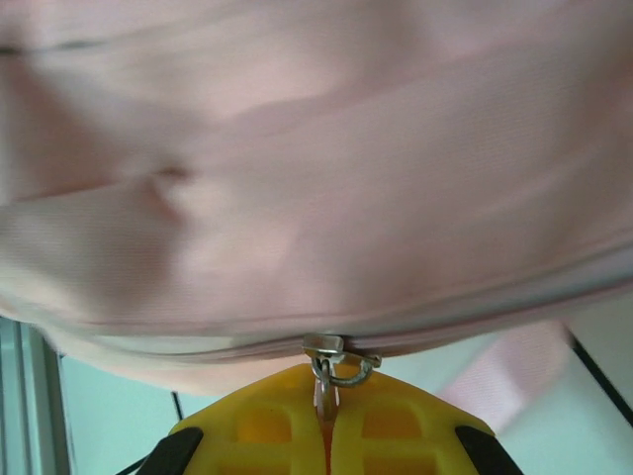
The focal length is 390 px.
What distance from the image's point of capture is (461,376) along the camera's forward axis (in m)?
0.167

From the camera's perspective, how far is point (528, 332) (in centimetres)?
15.9

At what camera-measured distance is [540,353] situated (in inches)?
6.13

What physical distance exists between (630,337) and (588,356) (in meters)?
0.015

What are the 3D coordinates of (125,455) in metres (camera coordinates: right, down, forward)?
(-0.120, 0.134, 0.243)

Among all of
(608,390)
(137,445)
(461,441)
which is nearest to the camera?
(461,441)

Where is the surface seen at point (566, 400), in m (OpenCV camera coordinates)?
(0.096, 0.061, 0.149)

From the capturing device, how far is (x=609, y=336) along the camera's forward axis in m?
0.147

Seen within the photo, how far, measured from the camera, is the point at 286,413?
7.0cm

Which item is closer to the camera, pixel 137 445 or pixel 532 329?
pixel 532 329

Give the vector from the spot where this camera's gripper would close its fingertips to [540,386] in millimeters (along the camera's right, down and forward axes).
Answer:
(87, 23, 60)

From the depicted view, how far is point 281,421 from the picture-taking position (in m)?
0.071

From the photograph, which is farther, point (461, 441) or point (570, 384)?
point (570, 384)

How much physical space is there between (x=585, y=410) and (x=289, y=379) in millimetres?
129

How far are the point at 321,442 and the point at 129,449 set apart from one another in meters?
0.238

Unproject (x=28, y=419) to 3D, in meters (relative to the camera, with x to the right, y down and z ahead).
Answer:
(-0.218, 0.134, 0.292)

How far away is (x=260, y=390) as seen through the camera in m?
0.076

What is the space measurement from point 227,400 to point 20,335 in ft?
1.134

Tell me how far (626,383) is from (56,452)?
337 mm

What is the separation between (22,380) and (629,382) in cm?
39.1

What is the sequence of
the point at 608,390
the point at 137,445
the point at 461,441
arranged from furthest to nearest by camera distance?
the point at 137,445 → the point at 608,390 → the point at 461,441

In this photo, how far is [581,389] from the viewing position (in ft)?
0.483

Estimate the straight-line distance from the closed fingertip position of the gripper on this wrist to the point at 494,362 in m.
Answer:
0.102

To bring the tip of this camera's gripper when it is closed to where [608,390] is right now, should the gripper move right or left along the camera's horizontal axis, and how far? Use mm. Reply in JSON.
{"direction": "right", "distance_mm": 107}

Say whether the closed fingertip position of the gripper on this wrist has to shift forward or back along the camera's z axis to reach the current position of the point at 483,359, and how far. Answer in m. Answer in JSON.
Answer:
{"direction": "forward", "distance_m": 0.072}

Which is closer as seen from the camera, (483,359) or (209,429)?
(209,429)

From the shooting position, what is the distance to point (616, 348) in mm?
145
